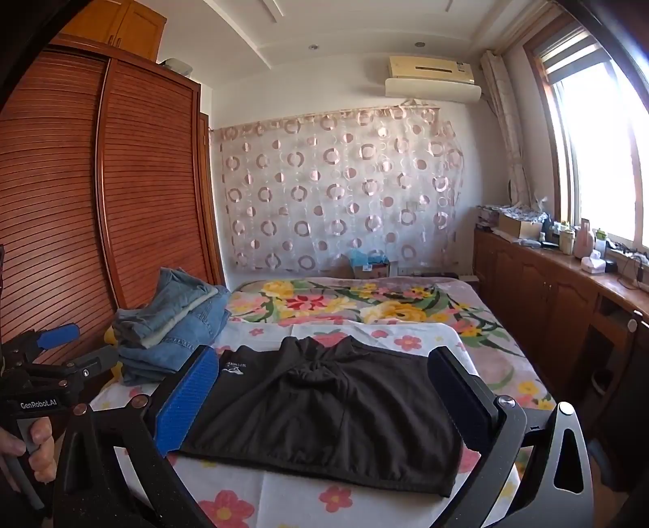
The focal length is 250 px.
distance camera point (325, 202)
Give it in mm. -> About 2117 millimeters
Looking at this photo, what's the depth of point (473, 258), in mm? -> About 1954 millimeters
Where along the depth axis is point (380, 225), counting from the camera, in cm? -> About 207.8 centimeters
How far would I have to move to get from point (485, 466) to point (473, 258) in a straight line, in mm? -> About 2321 millimeters
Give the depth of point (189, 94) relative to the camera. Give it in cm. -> About 110.8 centimeters
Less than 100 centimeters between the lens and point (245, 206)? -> No
